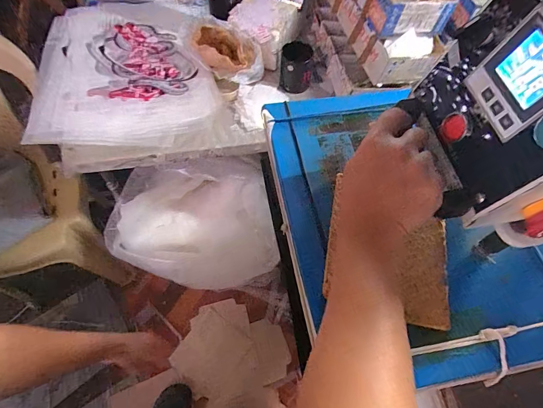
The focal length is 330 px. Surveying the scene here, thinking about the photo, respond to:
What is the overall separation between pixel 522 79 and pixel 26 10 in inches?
91.58

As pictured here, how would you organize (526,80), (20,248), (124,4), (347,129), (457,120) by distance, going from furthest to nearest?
(124,4) > (20,248) > (347,129) > (457,120) > (526,80)

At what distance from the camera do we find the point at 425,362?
0.338 metres

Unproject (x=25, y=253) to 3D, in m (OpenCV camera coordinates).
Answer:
(-0.718, 0.143, 0.964)

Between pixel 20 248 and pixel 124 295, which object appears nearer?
pixel 20 248

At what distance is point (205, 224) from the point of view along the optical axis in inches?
43.33

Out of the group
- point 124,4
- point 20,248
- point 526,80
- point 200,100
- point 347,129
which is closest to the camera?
point 526,80

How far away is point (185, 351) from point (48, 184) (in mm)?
758

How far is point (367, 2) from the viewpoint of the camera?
2.367ft

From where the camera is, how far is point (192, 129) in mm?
796

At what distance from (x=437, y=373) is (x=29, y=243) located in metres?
1.080

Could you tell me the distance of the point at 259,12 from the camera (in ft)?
2.840

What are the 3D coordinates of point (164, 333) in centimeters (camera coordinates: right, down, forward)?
(-40.2, 48.7, 124.3)

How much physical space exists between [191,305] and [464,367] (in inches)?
42.94

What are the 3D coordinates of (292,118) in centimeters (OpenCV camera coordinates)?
(3.1, -12.5, 48.5)

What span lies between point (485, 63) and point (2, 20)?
245.6 cm

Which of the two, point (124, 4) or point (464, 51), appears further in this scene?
point (124, 4)

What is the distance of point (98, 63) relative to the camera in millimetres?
896

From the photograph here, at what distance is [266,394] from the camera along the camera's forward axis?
1.156m

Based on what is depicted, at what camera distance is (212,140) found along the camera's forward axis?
0.776 metres

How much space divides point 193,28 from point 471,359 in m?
0.852

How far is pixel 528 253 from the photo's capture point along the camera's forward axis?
395 mm
